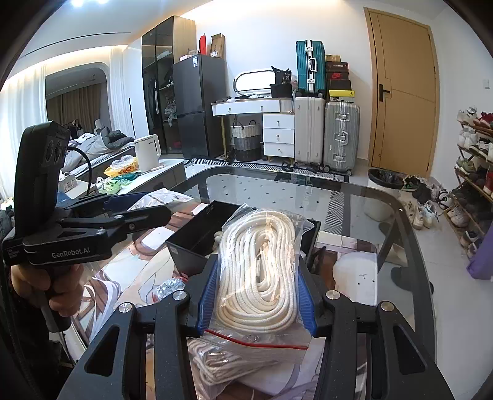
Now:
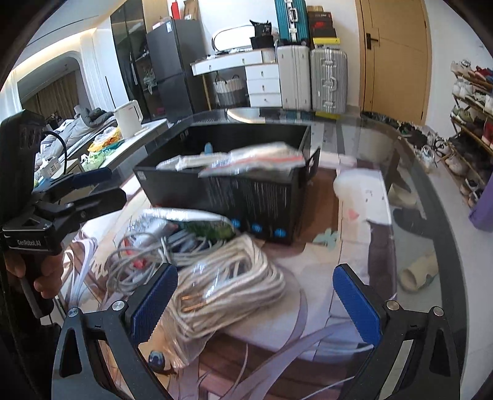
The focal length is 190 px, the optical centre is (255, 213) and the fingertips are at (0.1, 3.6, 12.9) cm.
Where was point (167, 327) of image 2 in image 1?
[194, 374]
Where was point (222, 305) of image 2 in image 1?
[239, 363]
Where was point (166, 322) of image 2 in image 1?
[196, 372]
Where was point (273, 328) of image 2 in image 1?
[273, 380]
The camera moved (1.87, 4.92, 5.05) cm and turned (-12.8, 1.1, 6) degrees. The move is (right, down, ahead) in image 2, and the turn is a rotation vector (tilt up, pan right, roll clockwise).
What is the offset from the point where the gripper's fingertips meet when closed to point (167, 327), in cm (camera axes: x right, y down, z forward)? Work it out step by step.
Same point in image 1: (194, 374)
Lens distortion: too large to triangulate
Estimated depth ~ 11.4 cm
Right of the camera ~ -6.8 cm
Down from the camera ~ 8.8 cm
Offset = (right, down, depth) - fingertips = (-6.8, 8.8, 11.4) - (0.1, 3.6, 12.9) = (-6.9, 5.2, -1.5) cm
Would closing now pinch that exact spot? no
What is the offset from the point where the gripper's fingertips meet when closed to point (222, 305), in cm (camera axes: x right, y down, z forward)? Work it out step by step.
Same point in image 1: (239, 363)
Lens distortion: too large to triangulate
Estimated depth ~ 12.0 cm
Right of the camera ~ -2.3 cm
Down from the camera ~ 6.4 cm
Offset = (right, down, depth) - fingertips = (-2.3, 6.4, 12.0) - (0.1, 3.6, 12.9) = (-2.4, 2.8, -0.9) cm
Would closing now pinch that exact spot? no
